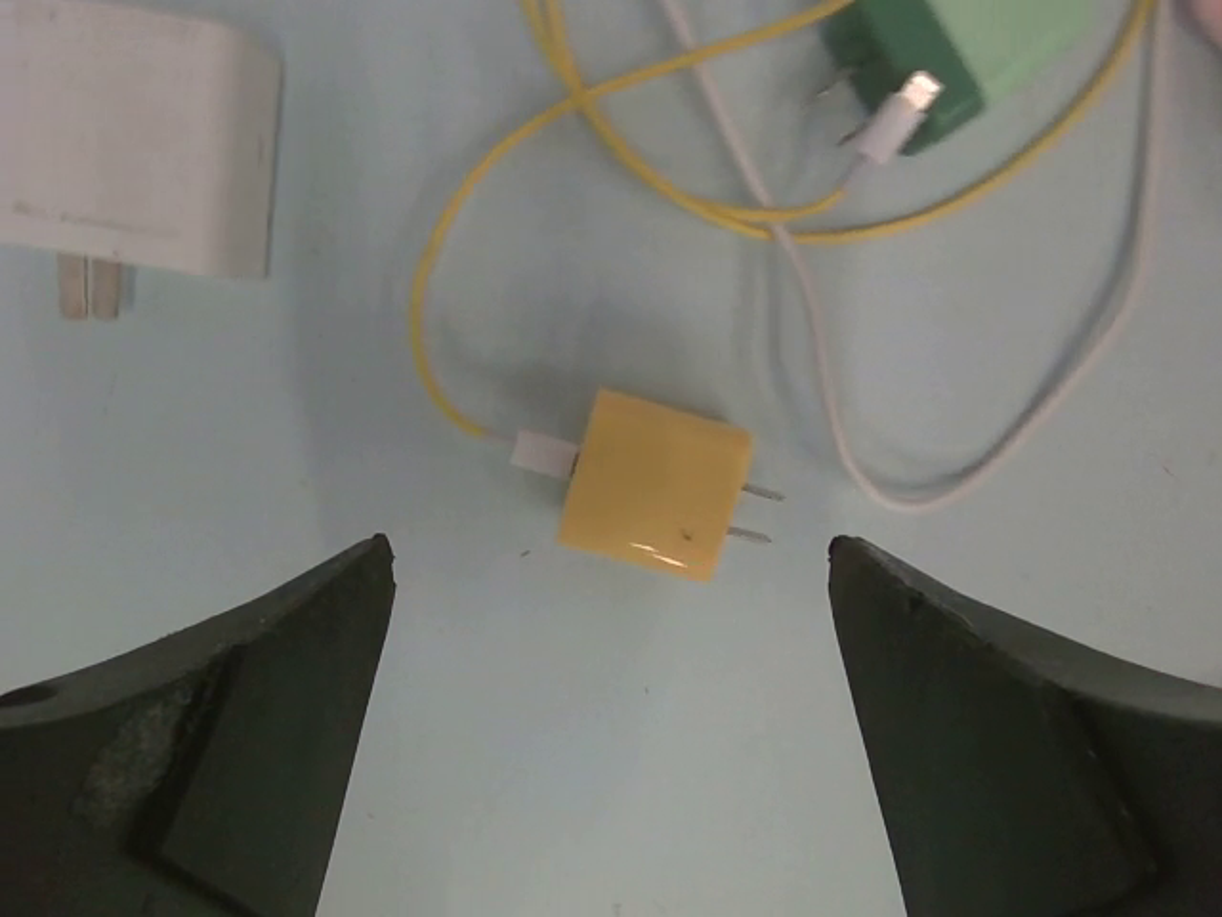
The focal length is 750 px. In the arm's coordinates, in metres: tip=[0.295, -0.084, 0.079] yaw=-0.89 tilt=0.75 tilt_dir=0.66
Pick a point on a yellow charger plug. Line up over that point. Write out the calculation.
Yellow charger plug: at (659, 472)
Spot straight below the gripper: (607, 514)
Error right in the picture ≈ 0.013 m
Error up in the picture ≈ 0.010 m
Picture right, in the arm's axes = (cos(yaw), sin(yaw)) = (cos(-0.89), sin(-0.89)) = (0.629, -0.777)
Picture up, in the arm's axes = (-sin(yaw), cos(yaw)) = (0.777, 0.629)
Move = error right · picture right + error up · picture up = 0.013 · (0.629, -0.777) + 0.010 · (0.777, 0.629) = (0.016, -0.004) m
New position = tip + move = (0.295, -0.084) + (0.016, -0.004) = (0.311, -0.088) m
Distance to move = √(0.016² + (-0.004)²) = 0.016 m
Lined up before the move (within 0.02 m)? 0.016 < 0.02, so yes
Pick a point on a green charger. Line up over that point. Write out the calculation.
Green charger: at (986, 48)
Spot straight below the gripper: (607, 514)
Error right in the picture ≈ 0.087 m
Error up in the picture ≈ 0.108 m
Picture right, in the arm's axes = (cos(yaw), sin(yaw)) = (cos(-0.89), sin(-0.89)) = (0.629, -0.777)
Picture up, in the arm's axes = (-sin(yaw), cos(yaw)) = (0.777, 0.629)
Move = error right · picture right + error up · picture up = 0.087 · (0.629, -0.777) + 0.108 · (0.777, 0.629) = (0.139, 0.000) m
New position = tip + move = (0.295, -0.084) + (0.139, 0.000) = (0.434, -0.084) m
Distance to move = √(0.139² + 0.000²) = 0.139 m
Lined up before the move (within 0.02 m)? 0.139 ≥ 0.02, so no
